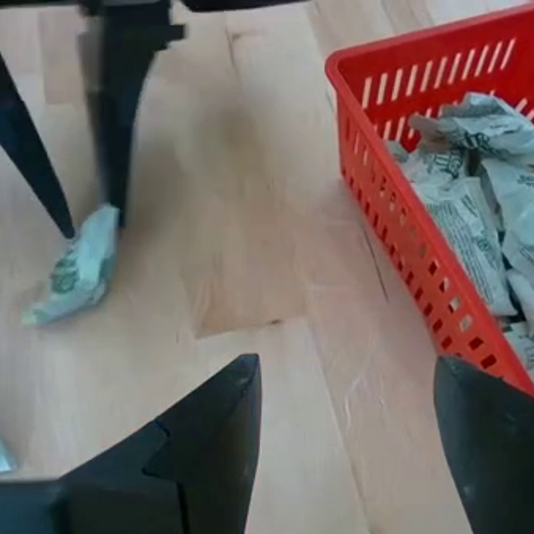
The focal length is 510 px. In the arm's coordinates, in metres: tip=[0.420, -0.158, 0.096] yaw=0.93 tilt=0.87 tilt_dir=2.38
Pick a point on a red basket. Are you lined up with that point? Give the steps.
Red basket: pixel (522, 54)
Spot straight below the gripper: (302, 453)
Error right in the picture: about 0.089 m
Error up in the picture: about 0.157 m
Picture right, in the arm's axes = (cos(yaw), sin(yaw)) = (cos(0.93), sin(0.93)) = (0.598, 0.802)
Picture up, in the arm's axes = (-sin(yaw), cos(yaw)) = (-0.802, 0.598)
Move = error right * picture right + error up * picture up = 0.089 * (0.598, 0.802) + 0.157 * (-0.802, 0.598) = (-0.073, 0.165) m
New position = tip + move = (0.420, -0.158) + (-0.073, 0.165) = (0.347, 0.007) m
Length of the move = sqrt((-0.073)^2 + 0.165^2) = 0.180 m
Lined up (within 0.02 m)? 0.180 >= 0.02, so no
